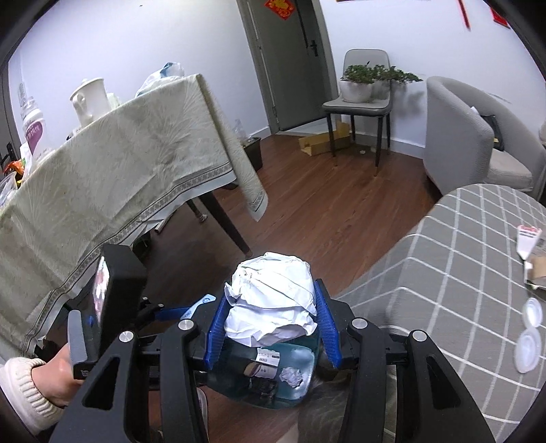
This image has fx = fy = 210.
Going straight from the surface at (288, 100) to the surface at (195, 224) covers 71.2 in.
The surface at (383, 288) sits 6.7 in from the camera.
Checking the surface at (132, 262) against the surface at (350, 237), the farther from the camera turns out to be the surface at (350, 237).
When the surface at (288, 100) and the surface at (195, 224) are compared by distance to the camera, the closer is the surface at (195, 224).
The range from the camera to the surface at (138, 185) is 14.6 in.
